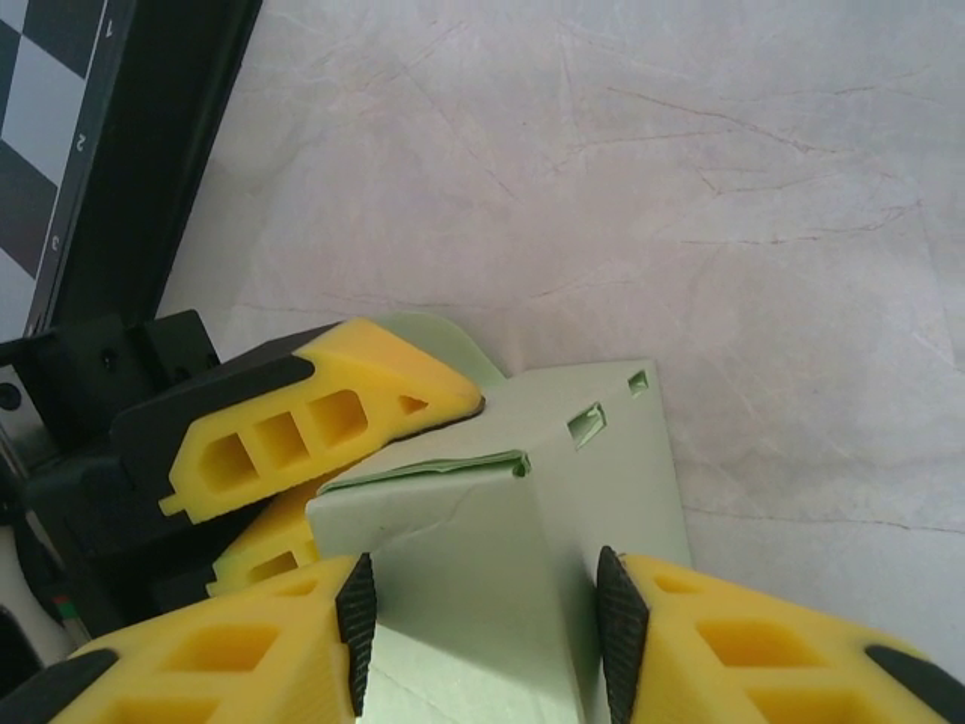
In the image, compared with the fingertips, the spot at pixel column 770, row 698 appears lower.
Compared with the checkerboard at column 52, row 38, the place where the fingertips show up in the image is lower.
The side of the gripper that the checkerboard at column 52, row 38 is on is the left.
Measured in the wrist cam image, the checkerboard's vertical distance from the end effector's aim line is 8 centimeters up.
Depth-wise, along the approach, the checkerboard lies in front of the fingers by 17 centimeters.
